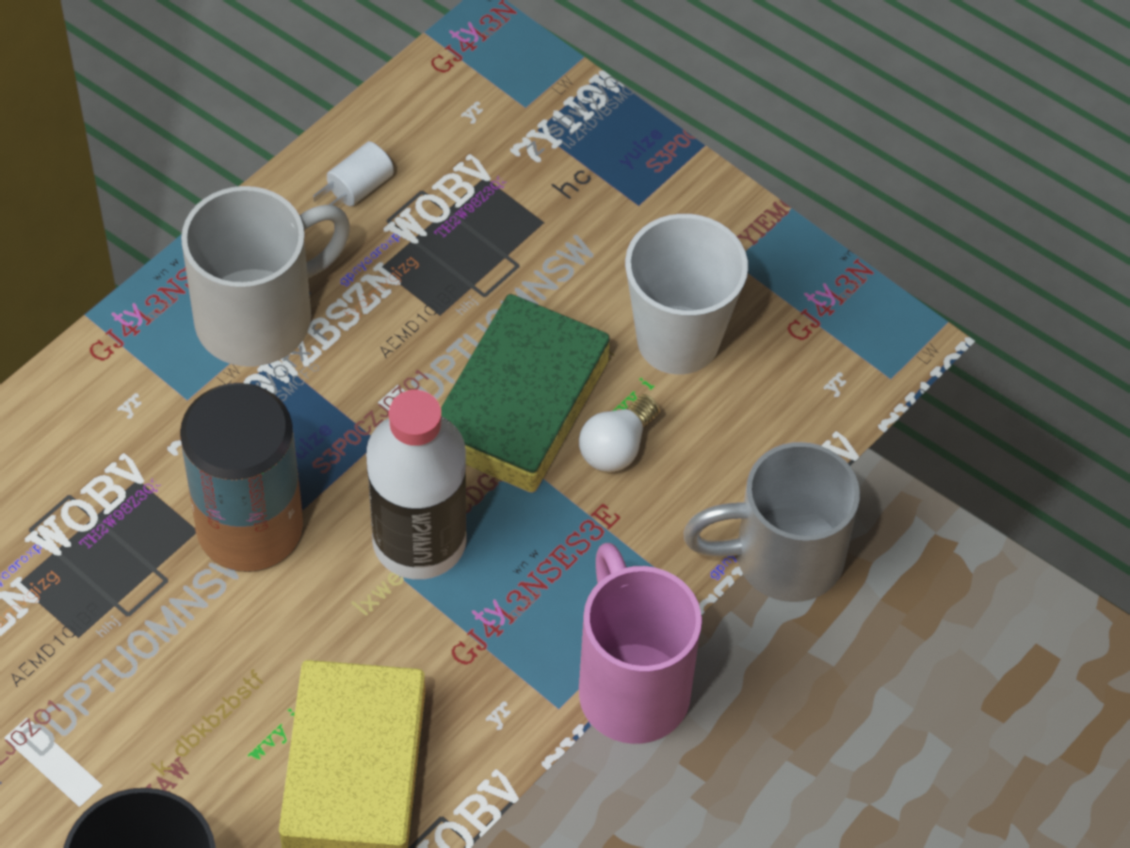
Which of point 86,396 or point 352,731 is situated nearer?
point 352,731

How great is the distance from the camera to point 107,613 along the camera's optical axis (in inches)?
69.68

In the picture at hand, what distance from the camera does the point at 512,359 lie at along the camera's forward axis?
183.6cm

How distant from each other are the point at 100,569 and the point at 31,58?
1.750 feet

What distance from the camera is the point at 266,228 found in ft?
6.088

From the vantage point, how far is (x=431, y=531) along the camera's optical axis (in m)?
1.739

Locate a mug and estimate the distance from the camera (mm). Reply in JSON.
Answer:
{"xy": [251, 252], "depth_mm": 1881}

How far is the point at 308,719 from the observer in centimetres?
170.0

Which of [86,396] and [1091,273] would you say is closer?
[86,396]

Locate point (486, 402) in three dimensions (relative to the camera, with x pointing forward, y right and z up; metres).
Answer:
(1.819, -0.049, 0.013)

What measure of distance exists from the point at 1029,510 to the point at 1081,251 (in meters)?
0.288

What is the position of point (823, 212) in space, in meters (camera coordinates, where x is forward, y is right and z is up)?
(2.732, 0.243, 0.199)

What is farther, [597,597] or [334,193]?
[334,193]

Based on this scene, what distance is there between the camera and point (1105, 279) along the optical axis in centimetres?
270.1

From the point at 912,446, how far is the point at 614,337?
2.544ft

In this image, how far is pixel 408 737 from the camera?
1.696 m

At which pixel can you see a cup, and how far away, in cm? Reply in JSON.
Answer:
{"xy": [684, 281], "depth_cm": 187.3}

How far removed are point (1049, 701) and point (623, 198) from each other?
0.447m

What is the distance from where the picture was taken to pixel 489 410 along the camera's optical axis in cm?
181.6
